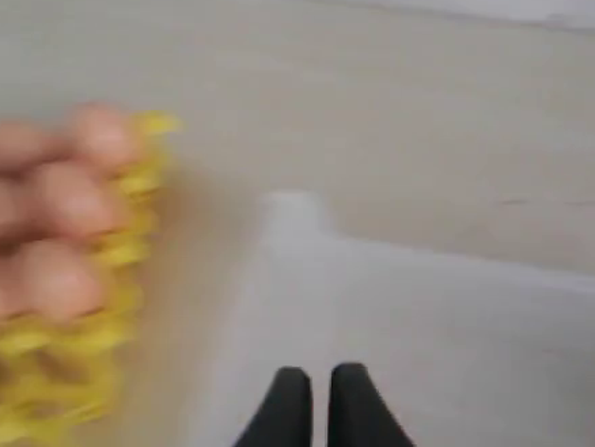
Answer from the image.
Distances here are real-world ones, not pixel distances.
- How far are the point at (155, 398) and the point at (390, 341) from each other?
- 125 millimeters.
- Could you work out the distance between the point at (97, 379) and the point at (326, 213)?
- 142 millimeters.
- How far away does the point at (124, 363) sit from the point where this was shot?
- 362 millimeters.
